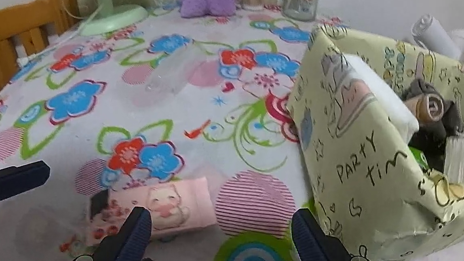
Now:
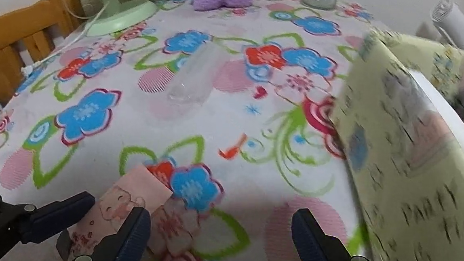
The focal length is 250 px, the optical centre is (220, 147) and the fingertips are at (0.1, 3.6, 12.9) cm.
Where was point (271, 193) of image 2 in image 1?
[225, 167]
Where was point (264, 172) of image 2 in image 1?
[221, 149]
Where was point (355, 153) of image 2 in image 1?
[305, 134]
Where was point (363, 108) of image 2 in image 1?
[309, 92]
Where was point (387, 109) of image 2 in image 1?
[324, 86]
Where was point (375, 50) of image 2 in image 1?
[317, 40]
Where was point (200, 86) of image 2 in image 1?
[175, 80]
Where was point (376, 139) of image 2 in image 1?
[318, 115]
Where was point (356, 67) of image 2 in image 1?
[305, 57]
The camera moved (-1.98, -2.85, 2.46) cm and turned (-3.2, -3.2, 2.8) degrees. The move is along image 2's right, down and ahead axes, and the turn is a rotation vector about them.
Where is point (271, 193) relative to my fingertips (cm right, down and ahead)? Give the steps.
In image 1: (225, 167)
Lens distortion: small
Corrected for the turn = (225, 167) rotated by (3.2, 3.2, -2.8) degrees = (240, 152)
Shift in y = 152 - 193 = -41 px
Pixels from centre = 152 - 147 = 5 px
Depth = (focal length · move down - pixels from centre · move ahead) / shift = (250 · (-2.85) - 5 · 2.46) / (-41) = (-712.5 - 12.3) / (-41) = -724.8 / (-41) = 17.7 cm
Right of the camera = (x - centre x) · depth / focal length = (271 - 220) · 17.7 / 250 = 3.6 cm
Down from the camera = (y - centre y) · depth / focal length = (193 - 147) · 17.7 / 250 = 3.3 cm
Offset = (right, down, depth) - fingertips = (3.6, 3.3, 17.7) - (0.1, 3.6, 12.9) = (3.5, -0.3, 4.8) cm
Is that point where the fingertips would close? no
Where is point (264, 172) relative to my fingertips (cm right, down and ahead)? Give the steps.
In image 1: (221, 149)
Lens distortion: small
Corrected for the turn = (221, 149) rotated by (3.2, 3.2, -2.8) degrees = (235, 135)
Shift in y = 135 - 172 = -37 px
Pixels from centre = 135 - 147 = -12 px
Depth = (focal length · move down - pixels from centre · move ahead) / shift = (250 · (-2.85) - (-12) · 2.46) / (-37) = (-712.5 - (-29.52)) / (-37) = -682.98 / (-37) = 18.5 cm
Right of the camera = (x - centre x) · depth / focal length = (264 - 220) · 18.5 / 250 = 3.3 cm
Down from the camera = (y - centre y) · depth / focal length = (172 - 147) · 18.5 / 250 = 1.9 cm
Offset = (right, down, depth) - fingertips = (3.3, 1.9, 18.5) - (0.1, 3.6, 12.9) = (3.2, -1.7, 5.6) cm
Is that point where the fingertips would close? no
